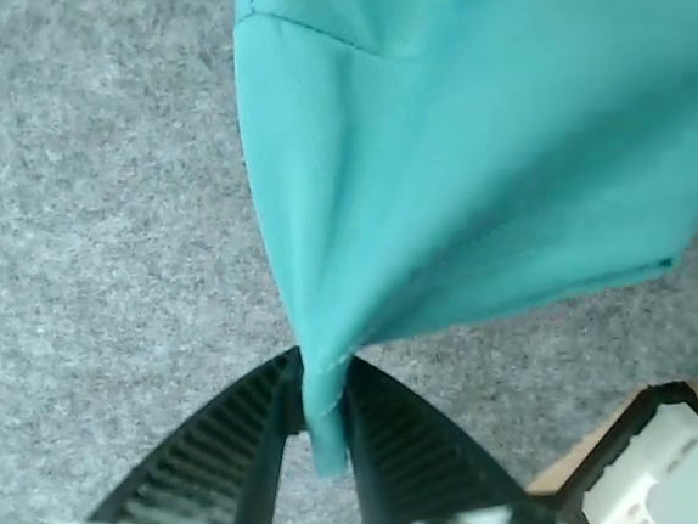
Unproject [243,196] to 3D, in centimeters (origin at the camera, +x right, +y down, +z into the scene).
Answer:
(-3.2, -2.0, 16.8)

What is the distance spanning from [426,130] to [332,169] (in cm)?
2.4

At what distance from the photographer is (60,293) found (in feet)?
0.592

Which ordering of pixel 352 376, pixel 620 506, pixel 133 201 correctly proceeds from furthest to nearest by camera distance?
pixel 620 506 → pixel 133 201 → pixel 352 376

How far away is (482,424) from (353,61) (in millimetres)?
138

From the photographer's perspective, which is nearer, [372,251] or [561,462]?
[372,251]

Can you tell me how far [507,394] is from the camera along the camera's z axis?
19.7 cm

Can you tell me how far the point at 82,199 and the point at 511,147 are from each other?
126 millimetres

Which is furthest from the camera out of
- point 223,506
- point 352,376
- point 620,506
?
point 620,506

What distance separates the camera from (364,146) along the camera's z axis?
130 mm

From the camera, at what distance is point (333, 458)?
12.9cm

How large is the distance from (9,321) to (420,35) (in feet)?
0.521

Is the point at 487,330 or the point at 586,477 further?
the point at 586,477

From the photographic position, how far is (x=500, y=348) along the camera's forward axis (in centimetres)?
19.0

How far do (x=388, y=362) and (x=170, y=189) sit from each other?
0.092 metres

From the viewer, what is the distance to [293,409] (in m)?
0.120

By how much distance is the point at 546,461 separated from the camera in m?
0.205

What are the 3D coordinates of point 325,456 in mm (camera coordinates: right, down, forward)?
(-6, 46, 128)

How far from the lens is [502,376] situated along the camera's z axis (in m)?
0.195

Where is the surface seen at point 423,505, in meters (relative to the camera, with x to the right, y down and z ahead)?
(0.012, 0.037, 0.084)

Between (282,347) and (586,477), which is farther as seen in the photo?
(586,477)

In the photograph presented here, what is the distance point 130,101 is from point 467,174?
3.86 inches

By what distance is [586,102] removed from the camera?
0.127 m
